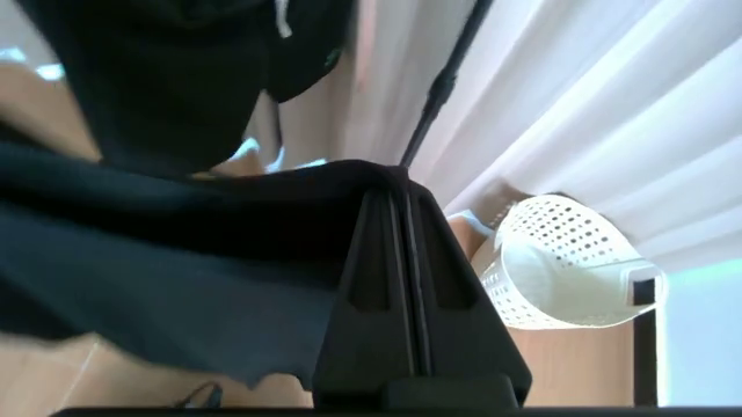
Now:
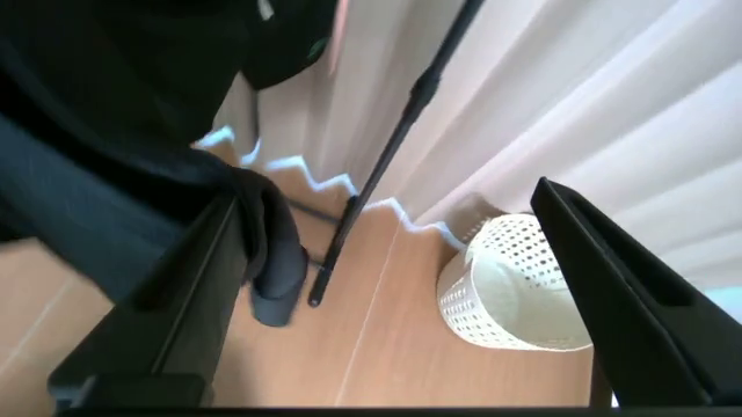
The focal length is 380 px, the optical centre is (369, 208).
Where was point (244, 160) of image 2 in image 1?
[269, 169]
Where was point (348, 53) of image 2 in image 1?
[362, 58]
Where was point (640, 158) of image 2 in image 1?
[664, 128]
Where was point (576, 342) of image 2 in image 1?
[614, 317]
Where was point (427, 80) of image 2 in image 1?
[443, 79]
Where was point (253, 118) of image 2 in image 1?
[275, 129]
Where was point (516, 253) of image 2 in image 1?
[545, 234]
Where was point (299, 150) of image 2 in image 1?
[322, 154]
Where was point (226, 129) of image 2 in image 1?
[250, 141]
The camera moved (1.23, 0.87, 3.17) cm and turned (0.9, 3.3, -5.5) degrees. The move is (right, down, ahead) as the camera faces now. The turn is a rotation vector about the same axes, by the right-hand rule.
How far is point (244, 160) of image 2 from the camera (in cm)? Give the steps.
In image 1: (269, 169)
Lens distortion: small
Without the rotation = (269, 169) rotated by (-0.9, -3.3, 5.5) degrees = (249, 164)
Disparity in x = 249 - 244 = 5 px, too small to triangulate
Estimated depth ~ 131.7 cm
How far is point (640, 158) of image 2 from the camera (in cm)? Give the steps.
In image 1: (664, 128)
Lens distortion: small
Without the rotation = (664, 128) rotated by (-0.9, -3.3, 5.5) degrees = (635, 164)
Disparity in y = 164 - 158 = 6 px, too small to triangulate
Estimated depth ~ 77.5 cm
